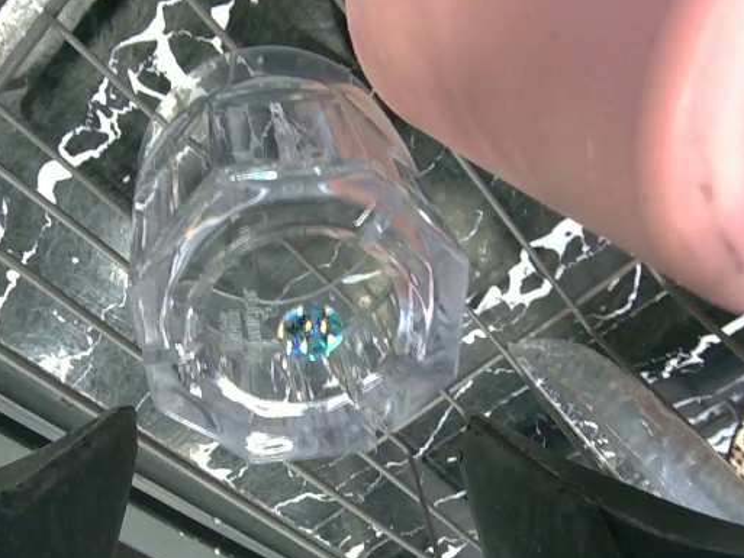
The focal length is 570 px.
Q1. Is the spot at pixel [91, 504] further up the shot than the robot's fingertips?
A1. No

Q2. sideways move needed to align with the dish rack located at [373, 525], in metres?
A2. Right: 0.043 metres

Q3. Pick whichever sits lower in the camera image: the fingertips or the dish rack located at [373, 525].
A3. The dish rack located at [373, 525]

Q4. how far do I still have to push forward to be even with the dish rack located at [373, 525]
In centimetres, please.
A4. 4.8 centimetres

